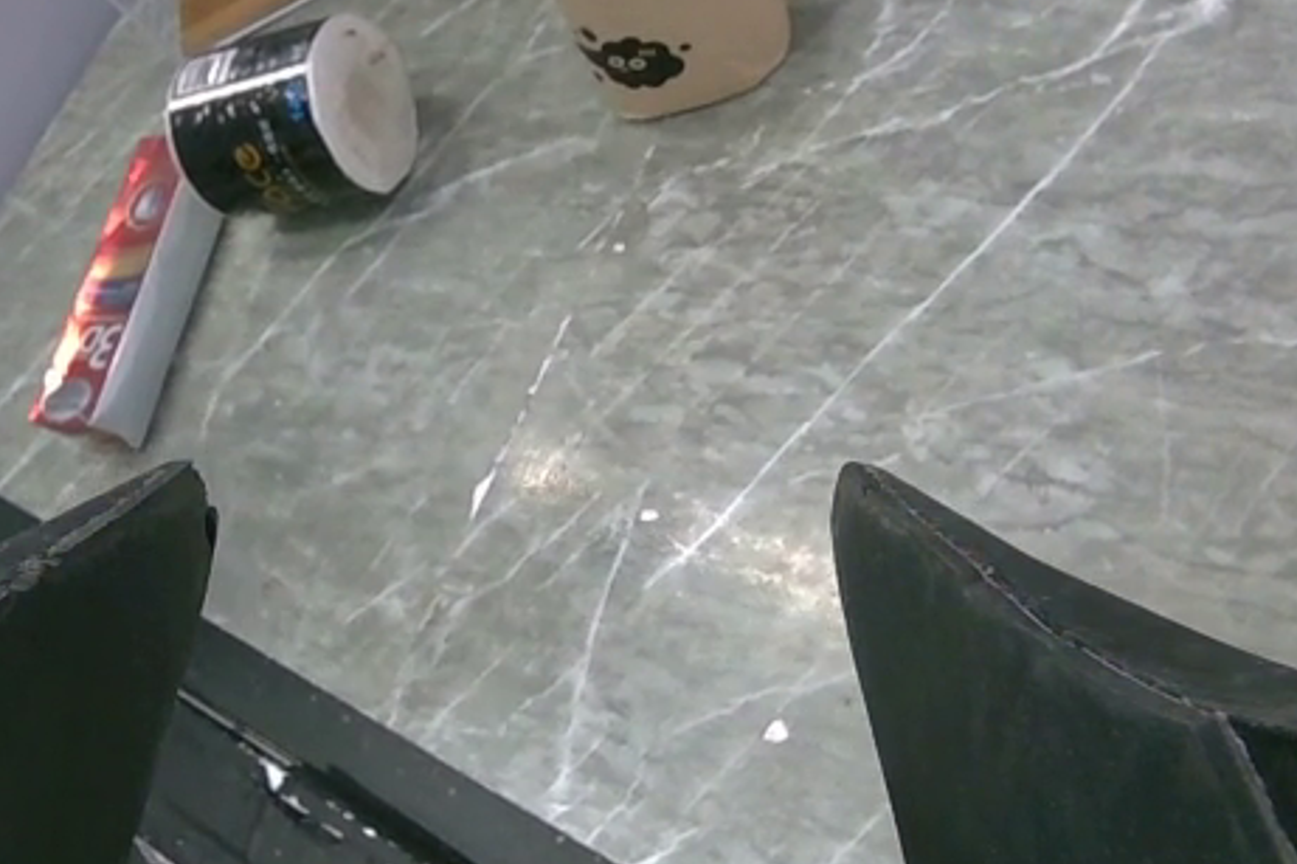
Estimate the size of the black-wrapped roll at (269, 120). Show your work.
Actual size ≈ 13.4 cm
Edge pixels: (170, 137), (411, 98)
Size in the image = sqrt((411 - 170)^2 + (137 - 98)^2) = 244 px
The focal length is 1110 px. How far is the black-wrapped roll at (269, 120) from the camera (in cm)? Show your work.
Depth = focal length * actual size / size in the image = 1110 * 13.4 / 244 = 61.0 cm
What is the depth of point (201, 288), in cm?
67.9
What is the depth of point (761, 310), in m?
0.508
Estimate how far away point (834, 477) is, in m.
0.460
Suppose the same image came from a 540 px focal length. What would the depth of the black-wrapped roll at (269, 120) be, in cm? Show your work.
Depth = focal length * actual size / size in the image = 540 * 13.4 / 244 = 29.7 cm
